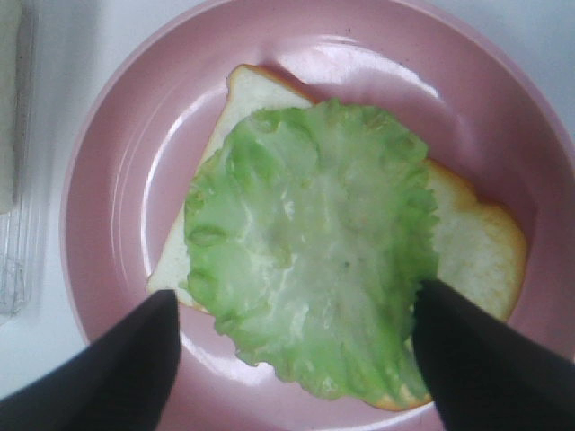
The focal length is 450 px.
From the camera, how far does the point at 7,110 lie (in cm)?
21.8

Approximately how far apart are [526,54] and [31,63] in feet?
0.730

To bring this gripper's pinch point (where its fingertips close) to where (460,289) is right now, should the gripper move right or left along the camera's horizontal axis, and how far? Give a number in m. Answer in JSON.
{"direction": "right", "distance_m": 0.062}

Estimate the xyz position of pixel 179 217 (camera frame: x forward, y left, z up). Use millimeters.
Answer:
(192, 46, -8)

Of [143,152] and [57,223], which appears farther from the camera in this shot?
[57,223]

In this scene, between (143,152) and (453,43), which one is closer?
(453,43)

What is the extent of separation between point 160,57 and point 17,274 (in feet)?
0.490

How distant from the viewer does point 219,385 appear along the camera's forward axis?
8.66 inches

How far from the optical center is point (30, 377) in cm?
25.5

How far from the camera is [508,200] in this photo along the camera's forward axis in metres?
0.168

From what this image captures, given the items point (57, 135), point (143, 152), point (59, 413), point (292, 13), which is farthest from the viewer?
point (57, 135)

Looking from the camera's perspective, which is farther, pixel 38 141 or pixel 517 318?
pixel 38 141

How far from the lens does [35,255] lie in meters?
0.241

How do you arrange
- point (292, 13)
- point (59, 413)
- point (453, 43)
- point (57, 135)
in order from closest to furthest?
1. point (59, 413)
2. point (453, 43)
3. point (292, 13)
4. point (57, 135)

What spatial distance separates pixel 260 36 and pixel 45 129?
12.3 centimetres

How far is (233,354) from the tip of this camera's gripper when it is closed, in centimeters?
11.2

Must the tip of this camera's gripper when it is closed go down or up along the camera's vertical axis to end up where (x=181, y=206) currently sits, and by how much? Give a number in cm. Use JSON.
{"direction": "up", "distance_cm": 2.8}

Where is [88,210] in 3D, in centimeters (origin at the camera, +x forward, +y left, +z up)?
(20.1, 8.8, -0.5)

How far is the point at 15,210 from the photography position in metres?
0.238

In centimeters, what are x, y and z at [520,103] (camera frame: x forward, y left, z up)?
(15.1, -7.8, 3.2)

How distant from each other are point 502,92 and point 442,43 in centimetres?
2.7

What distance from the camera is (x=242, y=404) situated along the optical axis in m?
0.216

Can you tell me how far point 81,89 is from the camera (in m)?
0.220

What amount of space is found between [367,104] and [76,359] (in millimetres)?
138

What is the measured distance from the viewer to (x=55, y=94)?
8.84 inches

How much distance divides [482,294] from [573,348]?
3.5cm

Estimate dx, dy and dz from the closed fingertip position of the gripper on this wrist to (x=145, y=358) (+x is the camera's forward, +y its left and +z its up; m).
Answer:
(-0.023, 0.031, -0.003)
